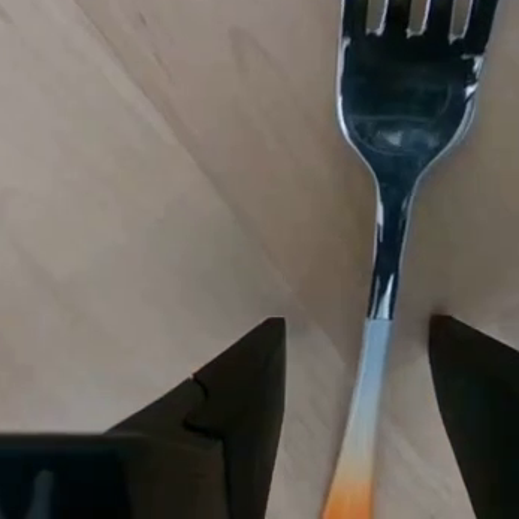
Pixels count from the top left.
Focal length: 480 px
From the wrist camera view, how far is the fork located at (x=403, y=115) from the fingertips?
49 mm
